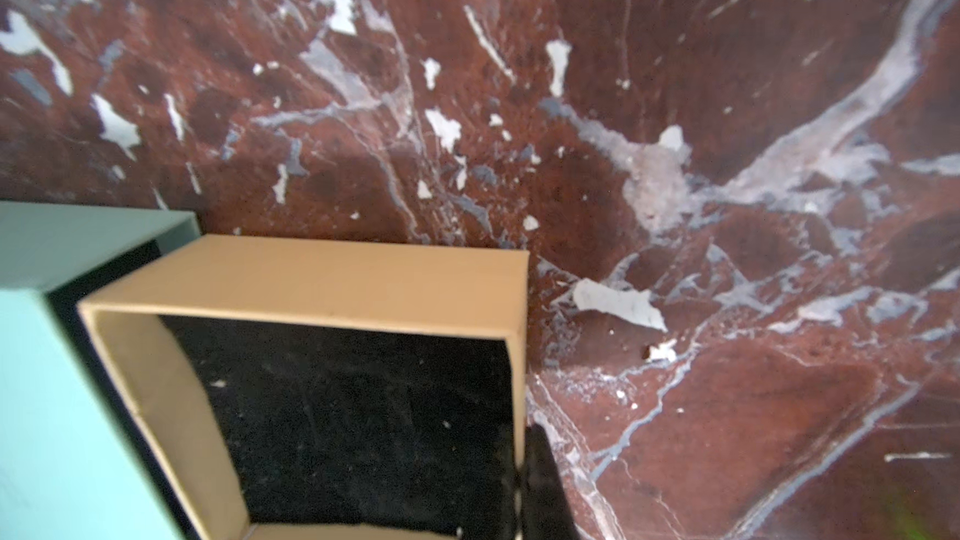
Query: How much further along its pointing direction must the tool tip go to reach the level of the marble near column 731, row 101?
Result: I'd say 19 mm.
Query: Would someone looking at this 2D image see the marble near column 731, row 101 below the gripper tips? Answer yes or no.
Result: No.
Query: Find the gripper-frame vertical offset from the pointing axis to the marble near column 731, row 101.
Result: The gripper should go 75 mm up.
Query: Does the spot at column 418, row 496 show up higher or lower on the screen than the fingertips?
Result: In the frame, the spot at column 418, row 496 appears lower than the fingertips.
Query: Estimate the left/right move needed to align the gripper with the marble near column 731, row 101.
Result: Maybe 45 mm right.
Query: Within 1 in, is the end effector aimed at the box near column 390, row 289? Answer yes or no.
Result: No.
